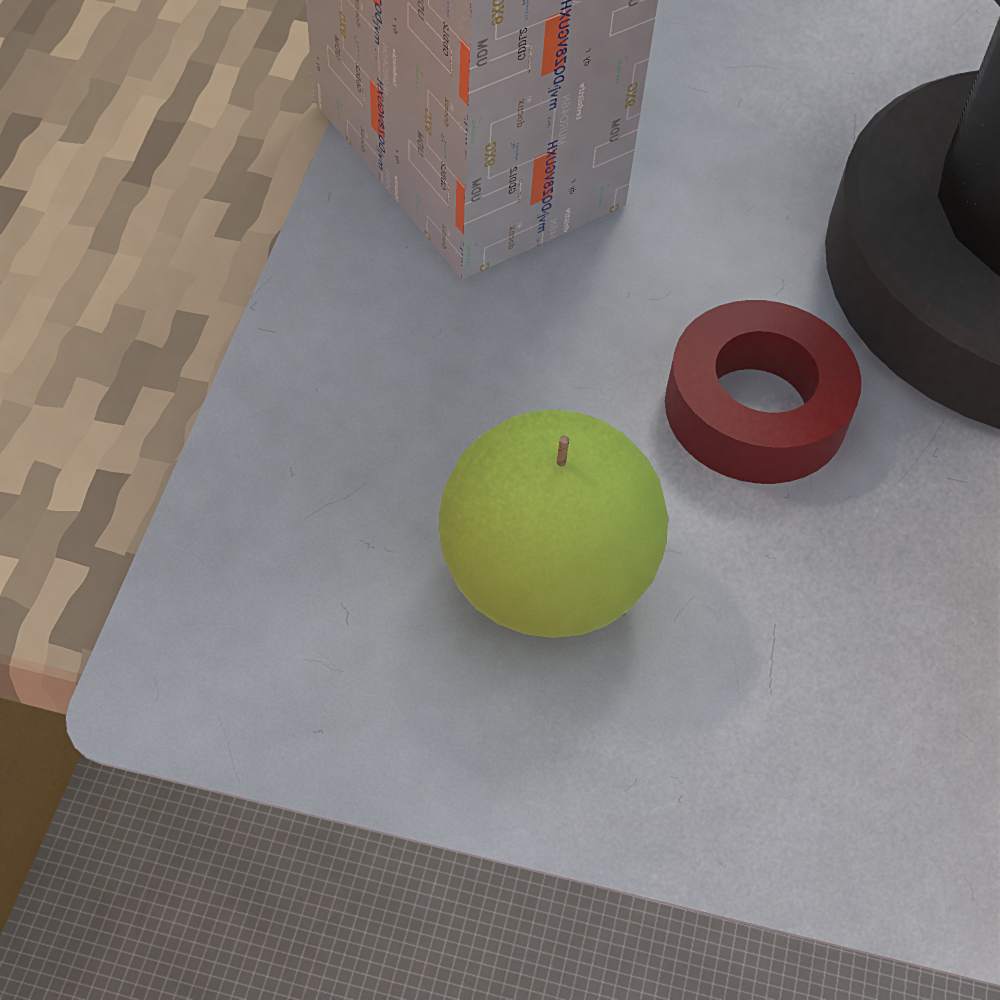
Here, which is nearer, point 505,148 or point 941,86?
point 505,148

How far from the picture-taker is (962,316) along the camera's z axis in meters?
0.460

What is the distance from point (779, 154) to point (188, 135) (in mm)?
212

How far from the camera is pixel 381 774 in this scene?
15.96 inches

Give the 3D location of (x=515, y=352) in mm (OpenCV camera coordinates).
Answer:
(5, -48, 489)

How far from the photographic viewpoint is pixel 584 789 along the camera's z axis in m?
0.406

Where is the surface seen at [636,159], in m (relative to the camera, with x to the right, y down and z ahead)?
(0.049, -0.122, 0.542)

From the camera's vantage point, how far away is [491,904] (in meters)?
1.177

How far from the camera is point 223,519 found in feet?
1.471

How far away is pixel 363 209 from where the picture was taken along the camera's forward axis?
20.54 inches

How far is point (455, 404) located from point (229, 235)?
105 mm

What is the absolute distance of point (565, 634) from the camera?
40.9 centimetres

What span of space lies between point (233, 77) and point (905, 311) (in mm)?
260

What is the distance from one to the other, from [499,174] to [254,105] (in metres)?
0.124

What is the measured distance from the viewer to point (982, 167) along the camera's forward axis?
0.455m

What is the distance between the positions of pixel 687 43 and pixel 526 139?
14.1 centimetres

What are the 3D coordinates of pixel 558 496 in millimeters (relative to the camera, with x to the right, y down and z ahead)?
(15, -1, 389)

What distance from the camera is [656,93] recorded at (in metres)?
0.562

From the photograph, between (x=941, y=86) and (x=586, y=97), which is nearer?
(x=586, y=97)

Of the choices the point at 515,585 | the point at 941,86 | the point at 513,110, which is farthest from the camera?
the point at 941,86

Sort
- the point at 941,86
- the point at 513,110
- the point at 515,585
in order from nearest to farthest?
1. the point at 515,585
2. the point at 513,110
3. the point at 941,86

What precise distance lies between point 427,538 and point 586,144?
0.463ft
